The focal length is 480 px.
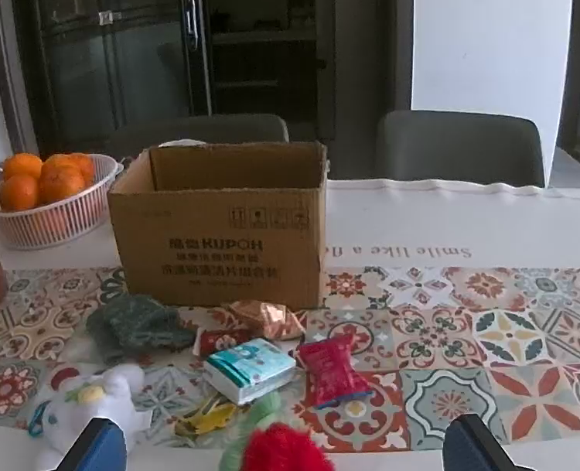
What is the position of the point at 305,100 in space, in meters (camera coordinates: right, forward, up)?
(0.067, 1.939, 0.567)

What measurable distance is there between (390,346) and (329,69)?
153.0cm

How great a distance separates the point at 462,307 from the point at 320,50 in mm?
1494

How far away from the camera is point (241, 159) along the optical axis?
0.610 m

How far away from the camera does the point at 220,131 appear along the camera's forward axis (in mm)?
897

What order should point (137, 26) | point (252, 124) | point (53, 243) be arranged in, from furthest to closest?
point (137, 26) > point (252, 124) > point (53, 243)

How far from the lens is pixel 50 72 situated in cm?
171.3

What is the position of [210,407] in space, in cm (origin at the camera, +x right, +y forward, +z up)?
(-7.0, 39.6, -15.1)

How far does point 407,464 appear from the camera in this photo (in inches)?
14.03

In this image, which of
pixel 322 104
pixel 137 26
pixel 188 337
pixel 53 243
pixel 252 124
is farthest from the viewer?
pixel 322 104

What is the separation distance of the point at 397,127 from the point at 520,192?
0.887 feet

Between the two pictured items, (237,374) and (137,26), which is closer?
(237,374)

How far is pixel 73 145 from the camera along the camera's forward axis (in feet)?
6.117

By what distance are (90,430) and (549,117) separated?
188.6 cm

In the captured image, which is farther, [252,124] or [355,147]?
[355,147]

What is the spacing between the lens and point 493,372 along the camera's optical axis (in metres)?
0.444

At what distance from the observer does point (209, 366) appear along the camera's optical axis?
41.7 cm

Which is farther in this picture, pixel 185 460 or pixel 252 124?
pixel 252 124

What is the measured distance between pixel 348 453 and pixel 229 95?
1782 millimetres

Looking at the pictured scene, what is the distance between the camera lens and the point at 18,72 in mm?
1652

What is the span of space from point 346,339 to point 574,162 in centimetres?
362.6

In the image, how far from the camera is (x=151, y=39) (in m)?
1.652

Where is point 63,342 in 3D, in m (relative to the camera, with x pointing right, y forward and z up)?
(-0.268, 0.507, -0.120)
